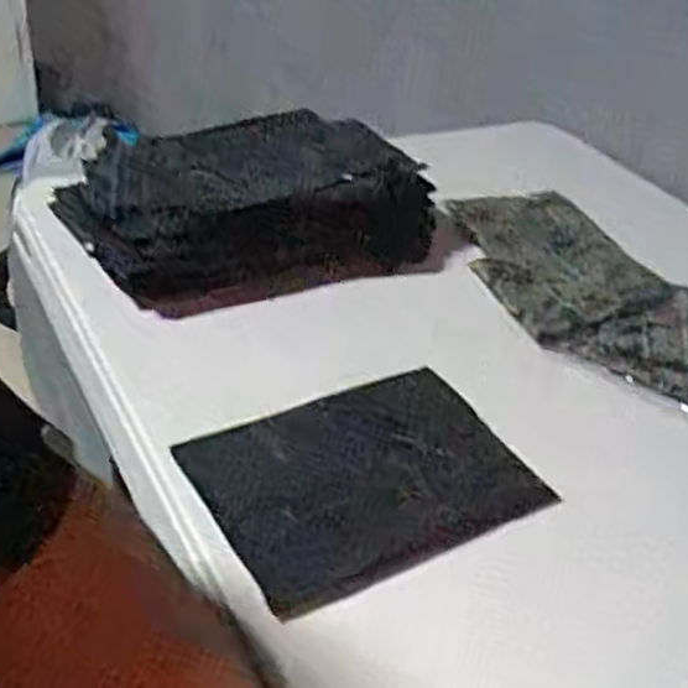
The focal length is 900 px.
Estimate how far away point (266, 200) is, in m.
0.712
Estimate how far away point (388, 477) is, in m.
0.523
